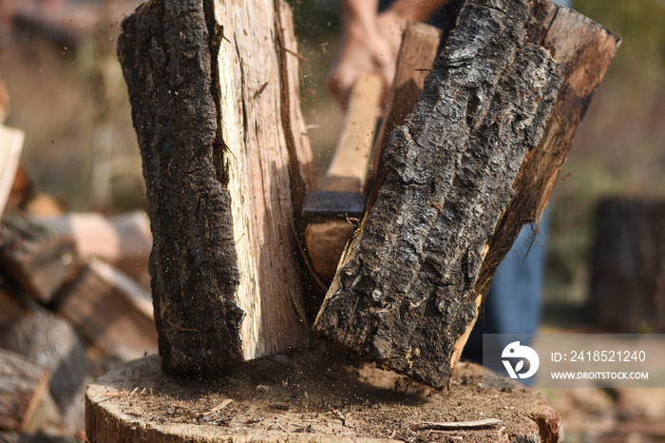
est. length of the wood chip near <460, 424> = 3 in
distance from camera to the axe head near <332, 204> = 33 in
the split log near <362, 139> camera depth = 36 in
